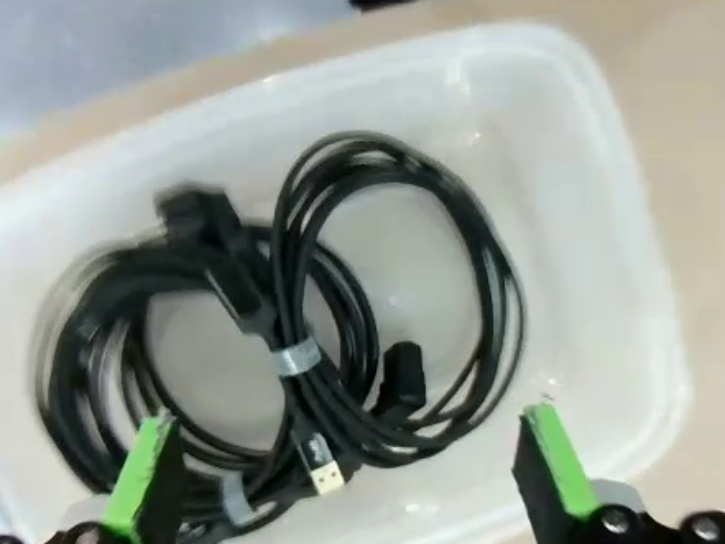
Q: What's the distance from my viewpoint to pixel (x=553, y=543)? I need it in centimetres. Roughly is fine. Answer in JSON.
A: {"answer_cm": 11}
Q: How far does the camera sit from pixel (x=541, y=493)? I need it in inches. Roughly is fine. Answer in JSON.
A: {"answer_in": 5}
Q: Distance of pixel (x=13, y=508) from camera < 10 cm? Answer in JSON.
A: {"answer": false}
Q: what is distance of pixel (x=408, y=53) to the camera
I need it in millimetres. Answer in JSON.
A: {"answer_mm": 237}
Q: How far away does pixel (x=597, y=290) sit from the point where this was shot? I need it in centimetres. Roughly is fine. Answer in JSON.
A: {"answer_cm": 28}
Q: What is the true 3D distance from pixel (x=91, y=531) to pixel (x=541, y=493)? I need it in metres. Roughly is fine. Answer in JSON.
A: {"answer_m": 0.09}
